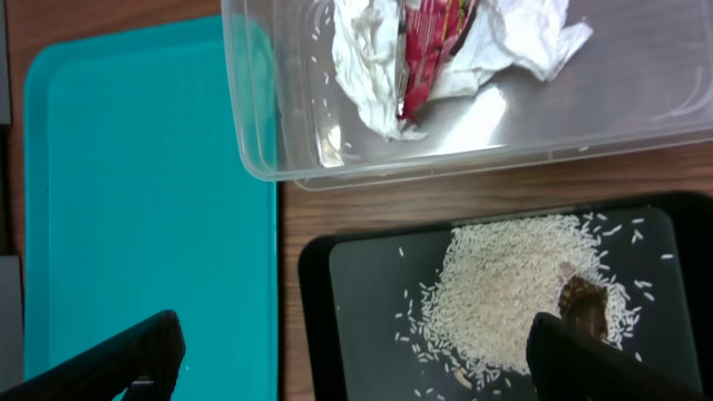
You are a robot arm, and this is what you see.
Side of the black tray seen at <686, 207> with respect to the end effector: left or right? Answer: right
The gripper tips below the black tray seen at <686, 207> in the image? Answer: yes
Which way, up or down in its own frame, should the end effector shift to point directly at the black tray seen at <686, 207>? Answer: down
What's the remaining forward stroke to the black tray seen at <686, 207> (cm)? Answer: roughly 13.8 cm
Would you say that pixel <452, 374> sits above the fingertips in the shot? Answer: no
